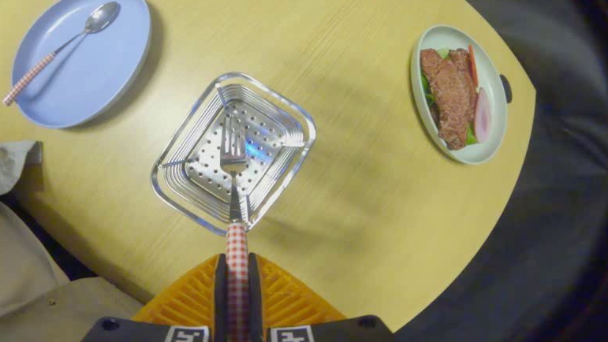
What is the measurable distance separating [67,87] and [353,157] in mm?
356

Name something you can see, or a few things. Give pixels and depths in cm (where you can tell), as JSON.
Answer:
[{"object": "fork", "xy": [233, 167]}, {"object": "blue plate", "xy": [102, 76], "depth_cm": 20.4}, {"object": "wire cutlery holder", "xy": [181, 178]}, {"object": "spoon", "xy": [101, 17], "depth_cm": 18.3}]

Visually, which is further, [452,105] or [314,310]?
[452,105]

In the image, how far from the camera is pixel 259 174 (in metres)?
0.257

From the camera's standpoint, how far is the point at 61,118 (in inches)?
7.55

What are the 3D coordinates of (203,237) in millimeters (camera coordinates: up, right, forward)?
(-86, -107, 260)

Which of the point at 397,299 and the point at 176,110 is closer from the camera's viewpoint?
the point at 176,110

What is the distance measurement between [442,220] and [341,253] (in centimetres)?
16.1

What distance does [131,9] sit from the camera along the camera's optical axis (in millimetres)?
188

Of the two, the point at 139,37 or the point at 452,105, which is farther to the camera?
the point at 452,105

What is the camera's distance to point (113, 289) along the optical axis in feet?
0.737

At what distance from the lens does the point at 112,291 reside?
21.8 cm

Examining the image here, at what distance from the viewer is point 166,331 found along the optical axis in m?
0.060

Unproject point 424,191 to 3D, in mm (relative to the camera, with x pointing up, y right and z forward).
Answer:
(-33, 161, 314)

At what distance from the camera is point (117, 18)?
192 mm

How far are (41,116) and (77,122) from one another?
3.06 inches

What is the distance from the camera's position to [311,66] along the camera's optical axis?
262 mm

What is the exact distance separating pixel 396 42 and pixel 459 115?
131 mm
